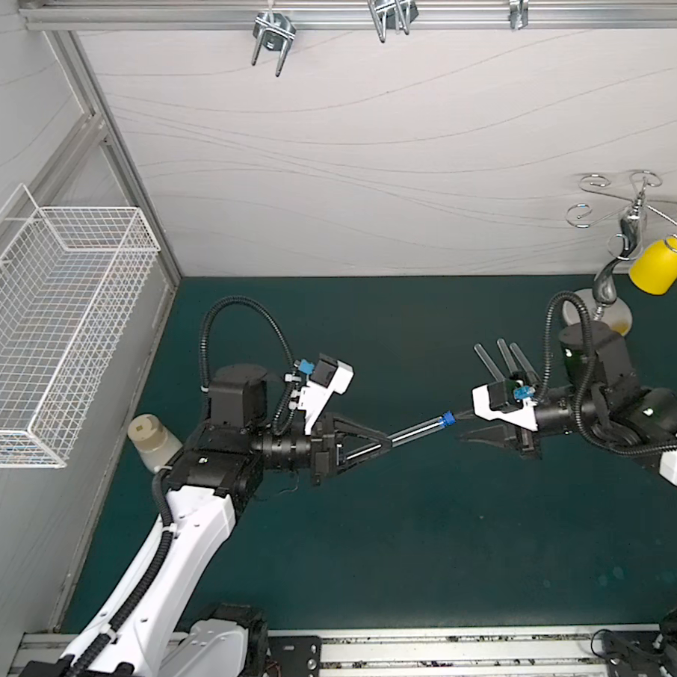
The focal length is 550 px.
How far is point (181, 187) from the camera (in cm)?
107.3
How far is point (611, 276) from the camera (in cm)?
107.6
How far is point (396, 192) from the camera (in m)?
1.10
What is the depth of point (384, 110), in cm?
95.2
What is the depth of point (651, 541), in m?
0.86
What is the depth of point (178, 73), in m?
0.91
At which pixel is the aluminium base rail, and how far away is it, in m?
(364, 670), 0.759 m
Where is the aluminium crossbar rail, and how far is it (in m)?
(31, 13), 0.778 m
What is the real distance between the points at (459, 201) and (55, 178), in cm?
69.8
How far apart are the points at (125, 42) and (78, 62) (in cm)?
8.0
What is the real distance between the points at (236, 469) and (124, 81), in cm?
72.9
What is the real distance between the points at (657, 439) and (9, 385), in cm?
75.4
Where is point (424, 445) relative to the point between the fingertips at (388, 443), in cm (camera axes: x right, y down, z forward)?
4.6, 0.4, 0.4
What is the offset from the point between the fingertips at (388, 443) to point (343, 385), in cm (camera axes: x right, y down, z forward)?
-5.2, -7.7, -3.6
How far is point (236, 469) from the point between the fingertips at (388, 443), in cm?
19.6
